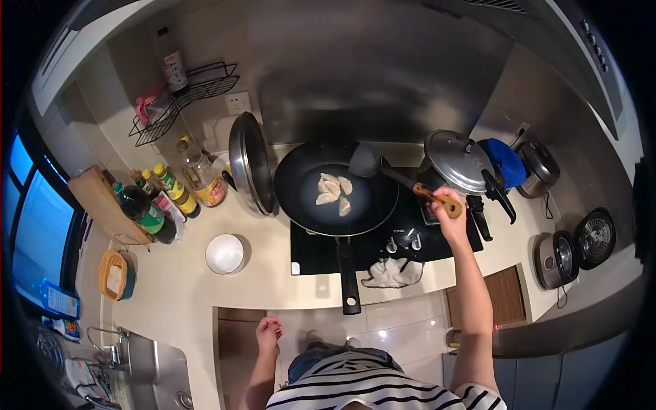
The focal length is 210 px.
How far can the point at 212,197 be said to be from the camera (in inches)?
25.89

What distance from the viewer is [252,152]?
693 millimetres

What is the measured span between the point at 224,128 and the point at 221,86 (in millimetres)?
228

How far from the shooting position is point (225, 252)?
23.82 inches

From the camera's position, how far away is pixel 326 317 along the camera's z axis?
4.066 feet

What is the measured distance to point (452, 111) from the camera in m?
0.79

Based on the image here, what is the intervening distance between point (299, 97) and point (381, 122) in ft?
1.23

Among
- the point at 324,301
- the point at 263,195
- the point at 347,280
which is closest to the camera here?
the point at 347,280

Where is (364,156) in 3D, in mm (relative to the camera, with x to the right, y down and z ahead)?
(107, -156, 594)

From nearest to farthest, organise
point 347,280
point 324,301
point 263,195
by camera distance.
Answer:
point 347,280, point 324,301, point 263,195

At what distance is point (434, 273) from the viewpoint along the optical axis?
0.61 metres

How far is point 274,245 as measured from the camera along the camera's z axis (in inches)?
25.46

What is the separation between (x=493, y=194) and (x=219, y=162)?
0.99 metres

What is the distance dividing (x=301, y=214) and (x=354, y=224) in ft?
0.51

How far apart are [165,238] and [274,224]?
43.3 centimetres

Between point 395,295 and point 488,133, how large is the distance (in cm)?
82.3

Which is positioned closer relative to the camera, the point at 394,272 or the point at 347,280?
the point at 347,280

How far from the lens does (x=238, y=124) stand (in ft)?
1.53

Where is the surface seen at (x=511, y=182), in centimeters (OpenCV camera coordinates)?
(82.0, -12.4, 66.6)

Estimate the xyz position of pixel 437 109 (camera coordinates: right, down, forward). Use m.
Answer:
(0.507, -0.465, 0.800)

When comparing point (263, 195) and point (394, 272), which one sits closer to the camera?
point (394, 272)

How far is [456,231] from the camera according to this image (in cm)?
33.3

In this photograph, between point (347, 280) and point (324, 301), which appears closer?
point (347, 280)
